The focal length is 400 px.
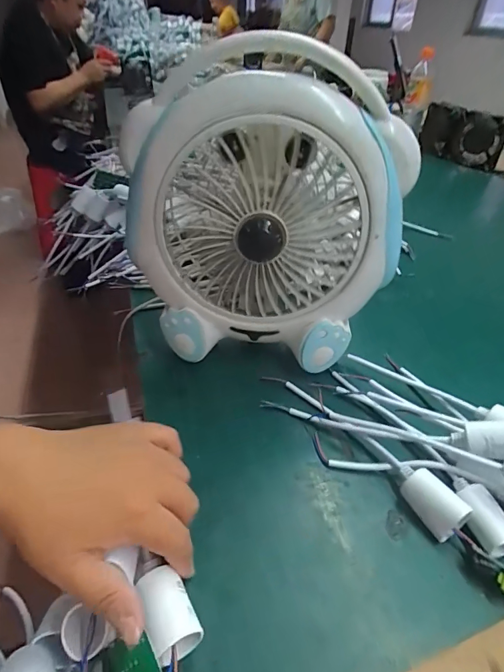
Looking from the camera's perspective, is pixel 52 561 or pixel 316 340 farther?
pixel 316 340

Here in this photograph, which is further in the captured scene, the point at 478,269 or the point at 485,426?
the point at 478,269

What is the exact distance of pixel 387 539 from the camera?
294mm

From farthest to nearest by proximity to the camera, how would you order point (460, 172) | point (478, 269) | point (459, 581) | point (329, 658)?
1. point (460, 172)
2. point (478, 269)
3. point (459, 581)
4. point (329, 658)

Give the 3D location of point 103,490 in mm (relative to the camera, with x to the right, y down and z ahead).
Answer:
(-84, 87, 227)

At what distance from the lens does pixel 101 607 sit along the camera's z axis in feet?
0.676

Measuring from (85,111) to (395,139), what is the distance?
2.028 meters

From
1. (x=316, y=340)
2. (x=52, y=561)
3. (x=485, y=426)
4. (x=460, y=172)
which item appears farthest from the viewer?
(x=460, y=172)

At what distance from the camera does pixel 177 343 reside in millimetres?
409

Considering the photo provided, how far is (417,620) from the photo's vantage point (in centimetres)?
25.5

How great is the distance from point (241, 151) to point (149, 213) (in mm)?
96

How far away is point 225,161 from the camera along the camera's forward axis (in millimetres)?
348

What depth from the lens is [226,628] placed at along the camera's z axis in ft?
0.809

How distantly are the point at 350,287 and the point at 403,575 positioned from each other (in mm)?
233

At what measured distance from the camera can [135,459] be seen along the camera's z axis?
0.252 metres

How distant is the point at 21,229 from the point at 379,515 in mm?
2610

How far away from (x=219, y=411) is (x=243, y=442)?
1.63 inches

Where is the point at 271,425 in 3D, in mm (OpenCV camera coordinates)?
(17, 83, 370)

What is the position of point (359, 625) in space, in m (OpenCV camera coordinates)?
(0.067, 0.182, 0.252)

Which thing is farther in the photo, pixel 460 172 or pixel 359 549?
pixel 460 172

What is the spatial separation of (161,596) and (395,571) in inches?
6.28

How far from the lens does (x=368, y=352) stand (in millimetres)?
451

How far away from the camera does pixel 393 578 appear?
0.902 feet
